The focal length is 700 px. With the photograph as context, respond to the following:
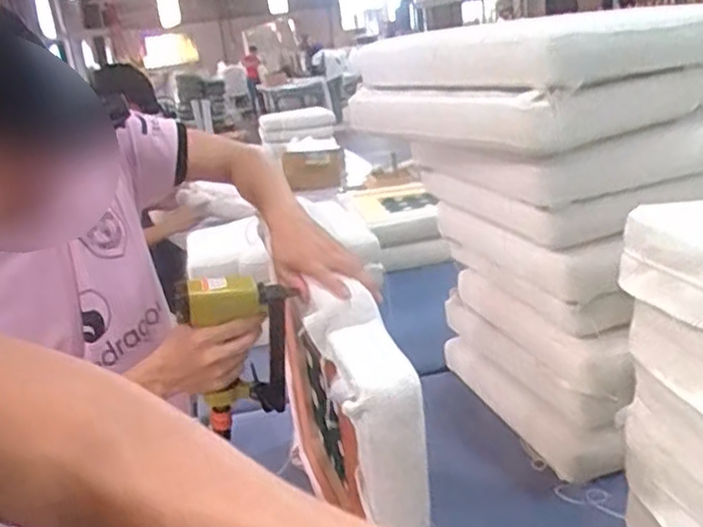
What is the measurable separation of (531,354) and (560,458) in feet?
0.60

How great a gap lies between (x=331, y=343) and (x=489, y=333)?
659 millimetres

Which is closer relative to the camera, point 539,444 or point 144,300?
point 144,300

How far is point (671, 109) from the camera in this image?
3.460 feet

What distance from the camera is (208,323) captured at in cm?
82.4

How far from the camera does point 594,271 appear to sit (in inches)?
41.24

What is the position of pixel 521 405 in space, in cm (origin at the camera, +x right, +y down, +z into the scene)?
(31.4, 26.2, 129.0)

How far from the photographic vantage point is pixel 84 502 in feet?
0.90

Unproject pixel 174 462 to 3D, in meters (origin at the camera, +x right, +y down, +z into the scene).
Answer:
(-0.071, 0.080, 0.278)

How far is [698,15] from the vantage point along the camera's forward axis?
1.05 m

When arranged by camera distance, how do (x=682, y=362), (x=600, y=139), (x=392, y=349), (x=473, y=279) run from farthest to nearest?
(x=473, y=279), (x=600, y=139), (x=392, y=349), (x=682, y=362)

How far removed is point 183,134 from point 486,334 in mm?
734

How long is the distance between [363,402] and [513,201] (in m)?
0.50

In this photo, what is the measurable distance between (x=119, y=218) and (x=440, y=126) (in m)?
0.49

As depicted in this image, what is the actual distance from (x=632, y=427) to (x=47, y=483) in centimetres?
78.8

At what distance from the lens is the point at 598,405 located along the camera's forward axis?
3.699 ft

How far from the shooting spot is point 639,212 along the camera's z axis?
81.7 centimetres

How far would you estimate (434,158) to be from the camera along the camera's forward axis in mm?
1174

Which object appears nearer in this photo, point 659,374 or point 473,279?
point 659,374

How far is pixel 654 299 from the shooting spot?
2.557 ft

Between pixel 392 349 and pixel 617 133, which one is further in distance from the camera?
pixel 617 133

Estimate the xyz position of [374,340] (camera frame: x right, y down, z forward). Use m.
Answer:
(0.028, 0.094, 0.853)

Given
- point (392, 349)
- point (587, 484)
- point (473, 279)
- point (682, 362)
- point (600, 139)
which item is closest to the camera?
point (682, 362)
